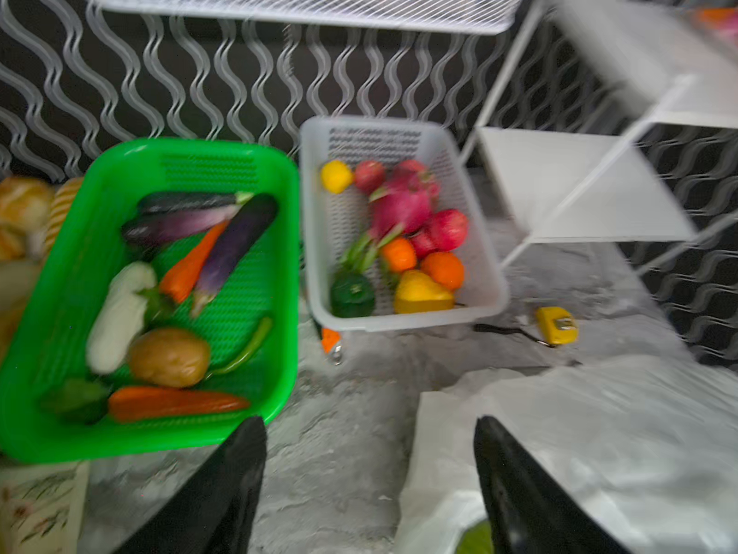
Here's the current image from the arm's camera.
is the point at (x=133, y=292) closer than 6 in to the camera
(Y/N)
N.
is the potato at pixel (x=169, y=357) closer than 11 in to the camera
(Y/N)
N.
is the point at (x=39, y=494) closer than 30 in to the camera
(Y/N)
Y.
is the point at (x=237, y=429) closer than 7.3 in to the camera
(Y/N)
Y.
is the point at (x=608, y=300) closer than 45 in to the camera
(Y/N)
Y.
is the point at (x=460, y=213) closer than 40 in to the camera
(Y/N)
Y.
